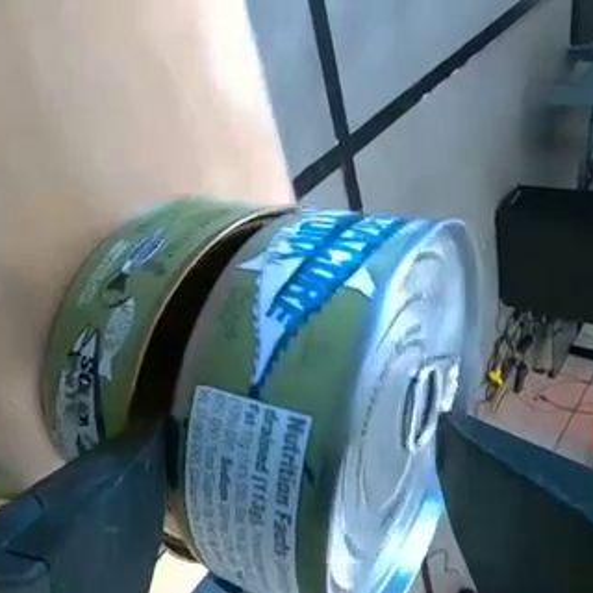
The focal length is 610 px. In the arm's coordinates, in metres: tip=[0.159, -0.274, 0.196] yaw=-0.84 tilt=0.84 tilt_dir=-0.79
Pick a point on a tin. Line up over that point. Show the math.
Tin: pixel (330, 353)
Going straight down, the gripper lands at: (314, 438)
Offset right in the picture ≈ -0.004 m
Offset up in the picture ≈ 0.020 m
Picture right, in the arm's axes = (cos(yaw), sin(yaw)) = (cos(-0.84), sin(-0.84)) = (0.667, -0.745)
Picture up, in the arm's axes = (-sin(yaw), cos(yaw)) = (0.745, 0.667)
Move = offset right · picture right + offset up · picture up = -0.004 · (0.667, -0.745) + 0.020 · (0.745, 0.667) = (0.012, 0.016) m
Target = tip + move = (0.159, -0.274) + (0.012, 0.016) = (0.171, -0.258) m
Distance to move = √(0.012² + 0.016²) = 0.02000 m
Lined up before the move (within 0.02 m)? 0.02000 ≥ 0.02, so no
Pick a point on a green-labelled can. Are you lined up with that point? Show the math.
Green-labelled can: pixel (145, 277)
Going straight down, the gripper lands at: (314, 438)
Offset right in the picture ≈ -0.007 m
Offset up in the picture ≈ 0.025 m
Picture right, in the arm's axes = (cos(yaw), sin(yaw)) = (cos(-0.84), sin(-0.84)) = (0.667, -0.745)
Picture up, in the arm's axes = (-sin(yaw), cos(yaw)) = (0.745, 0.667)
Move = offset right · picture right + offset up · picture up = -0.007 · (0.667, -0.745) + 0.025 · (0.745, 0.667) = (0.014, 0.022) m
Target = tip + move = (0.159, -0.274) + (0.014, 0.022) = (0.173, -0.252) m
Distance to move = √(0.014² + 0.022²) = 0.026 m
Lined up (within 0.02 m)? 0.026 ≥ 0.02, so no
